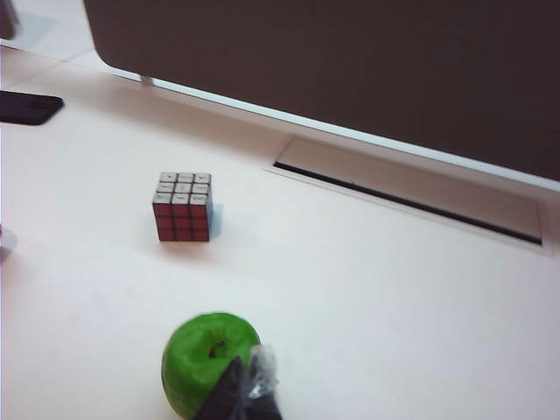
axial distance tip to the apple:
5.3 inches
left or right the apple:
left
